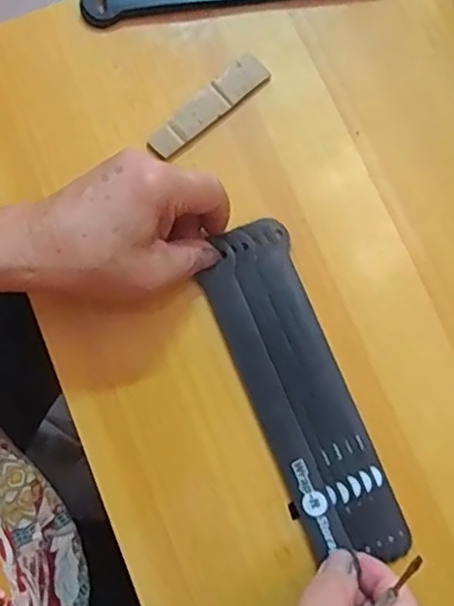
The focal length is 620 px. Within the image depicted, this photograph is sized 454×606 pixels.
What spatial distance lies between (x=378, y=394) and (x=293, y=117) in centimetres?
17.4

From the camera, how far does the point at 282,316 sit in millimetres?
365

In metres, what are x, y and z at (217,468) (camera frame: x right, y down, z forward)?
(-0.006, 0.093, 0.362)

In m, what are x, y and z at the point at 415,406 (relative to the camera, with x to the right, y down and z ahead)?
(0.105, 0.057, 0.361)

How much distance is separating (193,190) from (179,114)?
84mm

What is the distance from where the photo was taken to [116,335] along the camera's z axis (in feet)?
1.17

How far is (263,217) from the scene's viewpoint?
0.37 metres

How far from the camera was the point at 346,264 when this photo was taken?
370 millimetres

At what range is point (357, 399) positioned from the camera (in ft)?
1.19

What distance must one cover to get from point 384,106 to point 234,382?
0.20 metres

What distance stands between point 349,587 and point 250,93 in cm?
28.0

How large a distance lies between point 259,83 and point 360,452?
8.94 inches

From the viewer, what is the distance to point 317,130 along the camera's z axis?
1.261ft

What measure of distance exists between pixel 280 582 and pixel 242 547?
0.085 ft

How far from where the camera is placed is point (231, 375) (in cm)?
36.7

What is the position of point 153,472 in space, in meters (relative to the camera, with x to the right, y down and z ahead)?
(-0.042, 0.096, 0.358)

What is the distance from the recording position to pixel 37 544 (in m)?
0.36

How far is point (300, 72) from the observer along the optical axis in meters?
0.39
